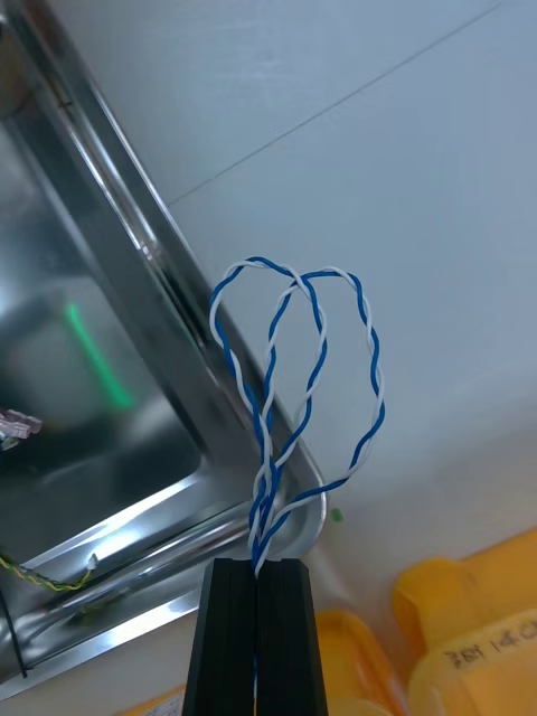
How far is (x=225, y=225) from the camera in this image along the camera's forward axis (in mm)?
231

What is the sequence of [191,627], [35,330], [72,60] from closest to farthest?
[72,60]
[35,330]
[191,627]

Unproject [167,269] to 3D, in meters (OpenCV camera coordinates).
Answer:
(-0.049, -0.047, 0.234)

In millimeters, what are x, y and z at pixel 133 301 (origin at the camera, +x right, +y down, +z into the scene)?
(-68, -31, 240)

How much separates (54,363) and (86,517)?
9.4 cm

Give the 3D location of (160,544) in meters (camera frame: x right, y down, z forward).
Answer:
(-0.058, 0.110, 0.259)

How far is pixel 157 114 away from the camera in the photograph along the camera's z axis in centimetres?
22.6

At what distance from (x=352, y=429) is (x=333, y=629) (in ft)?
0.378

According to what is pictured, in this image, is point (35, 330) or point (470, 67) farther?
point (35, 330)

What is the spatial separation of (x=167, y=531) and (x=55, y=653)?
91 millimetres

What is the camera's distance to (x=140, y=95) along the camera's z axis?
8.88 inches

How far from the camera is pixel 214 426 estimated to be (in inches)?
9.69

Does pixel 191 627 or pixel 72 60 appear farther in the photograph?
pixel 191 627

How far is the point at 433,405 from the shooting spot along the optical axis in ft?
0.773

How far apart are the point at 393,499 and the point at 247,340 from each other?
120 millimetres

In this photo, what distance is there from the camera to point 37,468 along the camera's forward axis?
25.9 cm

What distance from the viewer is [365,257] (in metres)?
0.228

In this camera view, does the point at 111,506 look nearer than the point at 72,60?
No

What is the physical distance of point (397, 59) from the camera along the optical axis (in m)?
0.213

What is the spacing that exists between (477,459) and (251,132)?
0.209 m

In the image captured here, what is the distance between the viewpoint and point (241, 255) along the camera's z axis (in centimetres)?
23.3

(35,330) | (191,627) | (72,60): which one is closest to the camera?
(72,60)

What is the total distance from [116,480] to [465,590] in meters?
0.195
